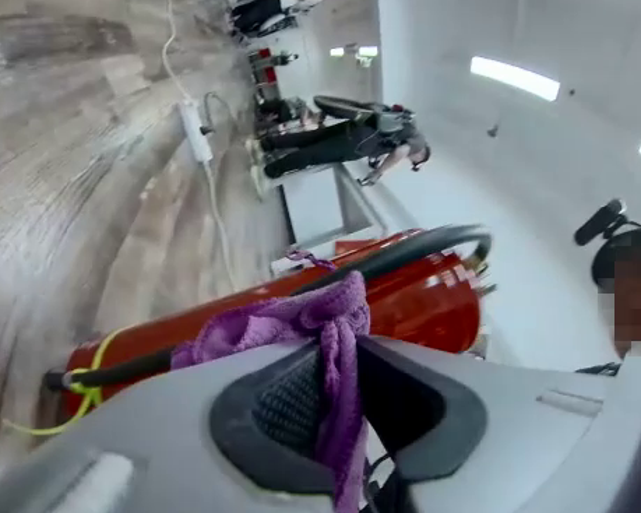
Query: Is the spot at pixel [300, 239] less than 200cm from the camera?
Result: no
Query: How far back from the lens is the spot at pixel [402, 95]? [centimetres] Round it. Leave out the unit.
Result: 290
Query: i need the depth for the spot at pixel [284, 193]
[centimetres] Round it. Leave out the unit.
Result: 331
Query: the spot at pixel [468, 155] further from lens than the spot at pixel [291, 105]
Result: no
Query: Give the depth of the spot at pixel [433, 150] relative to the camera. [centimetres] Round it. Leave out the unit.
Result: 310
